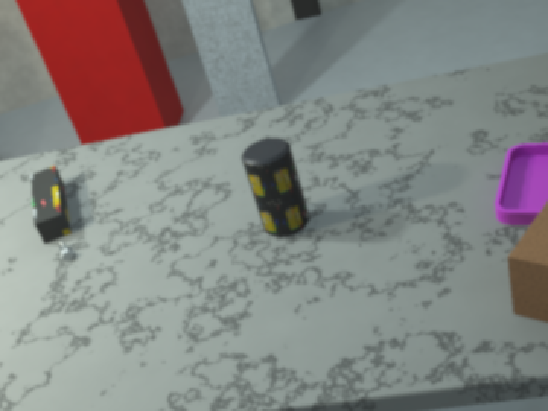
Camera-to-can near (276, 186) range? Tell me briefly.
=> Looks like 1.03 m.
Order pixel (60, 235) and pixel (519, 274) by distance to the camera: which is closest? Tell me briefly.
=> Should be pixel (519, 274).
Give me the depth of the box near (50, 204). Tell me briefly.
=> Maybe 1.25 m.
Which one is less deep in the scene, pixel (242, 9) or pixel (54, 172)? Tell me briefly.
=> Looks like pixel (54, 172).
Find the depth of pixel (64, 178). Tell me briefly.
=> Depth: 1.40 m.
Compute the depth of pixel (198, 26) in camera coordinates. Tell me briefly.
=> Estimated at 2.79 m.
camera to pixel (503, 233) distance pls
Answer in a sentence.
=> Pixel (503, 233) sits about 0.96 m away.
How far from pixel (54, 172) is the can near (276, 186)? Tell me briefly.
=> approx 0.49 m
